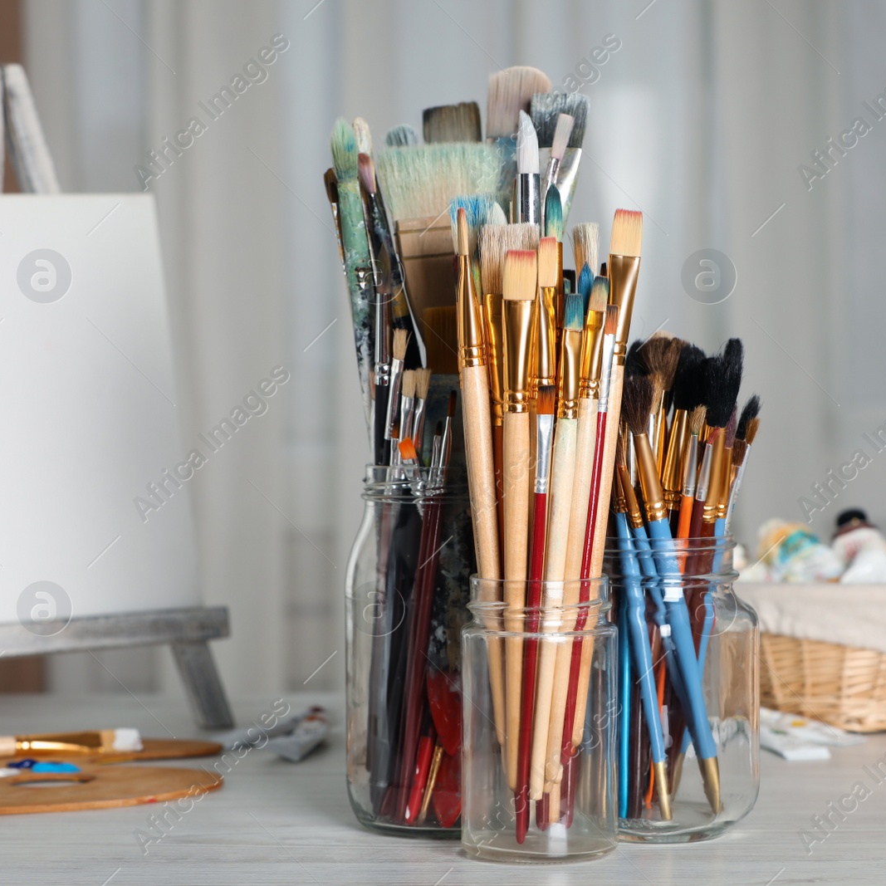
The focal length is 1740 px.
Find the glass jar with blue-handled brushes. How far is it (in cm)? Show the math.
Position in the image: (680, 670)
Opposite edges: (640, 434), (696, 837)
Apparent size = sqrt((696 - 640)^2 + (837 - 434)^2) = 407 px
True size ≈ 19.6 cm
Distance from the camera = focal length * true size / apparent size = 1740 * 19.6 / 407 = 83.8 cm
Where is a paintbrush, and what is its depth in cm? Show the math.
Position in the image: (514, 477)
Opposite edges: (514, 788), (518, 250)
Apparent size = sqrt((518 - 514)^2 + (788 - 250)^2) = 538 px
True size ≈ 24.5 cm
Distance from the camera = focal length * true size / apparent size = 1740 * 24.5 / 538 = 79.2 cm
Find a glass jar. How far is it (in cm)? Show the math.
Position in the image: (407, 650)
Opposite edges: (401, 833), (412, 467)
Apparent size = sqrt((412 - 401)^2 + (833 - 467)^2) = 366 px
True size ≈ 17.8 cm
Distance from the camera = focal length * true size / apparent size = 1740 * 17.8 / 366 = 84.6 cm
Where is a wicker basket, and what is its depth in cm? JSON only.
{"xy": [859, 683], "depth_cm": 109.5}
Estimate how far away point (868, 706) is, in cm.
109.4
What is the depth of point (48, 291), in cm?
113.4
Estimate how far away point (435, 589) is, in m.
0.842
